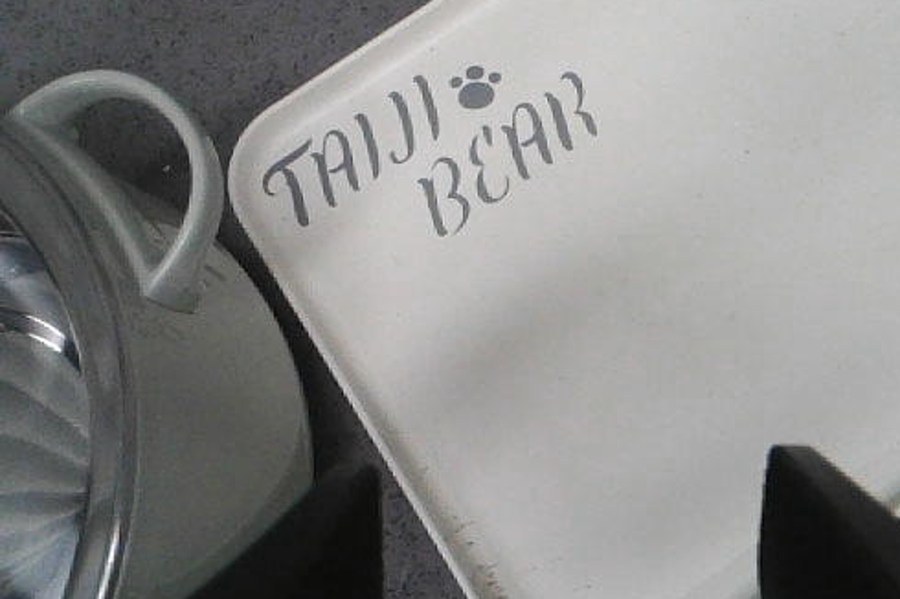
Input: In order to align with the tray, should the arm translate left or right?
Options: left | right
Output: right
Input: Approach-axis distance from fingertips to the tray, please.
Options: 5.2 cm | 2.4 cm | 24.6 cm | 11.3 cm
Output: 24.6 cm
